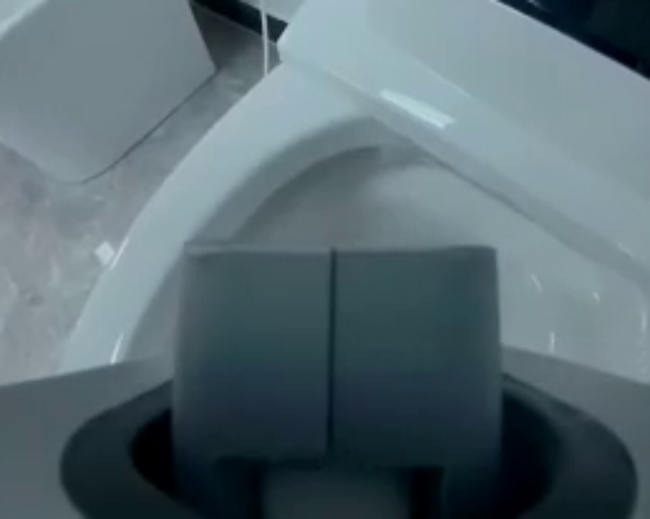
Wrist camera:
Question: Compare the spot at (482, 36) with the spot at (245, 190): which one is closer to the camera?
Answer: the spot at (482, 36)

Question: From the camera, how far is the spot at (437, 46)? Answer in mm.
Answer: 195 millimetres

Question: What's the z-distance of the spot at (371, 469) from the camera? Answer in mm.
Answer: 76 millimetres

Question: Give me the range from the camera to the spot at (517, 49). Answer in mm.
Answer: 162 millimetres

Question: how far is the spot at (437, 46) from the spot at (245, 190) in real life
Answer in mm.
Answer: 159 millimetres

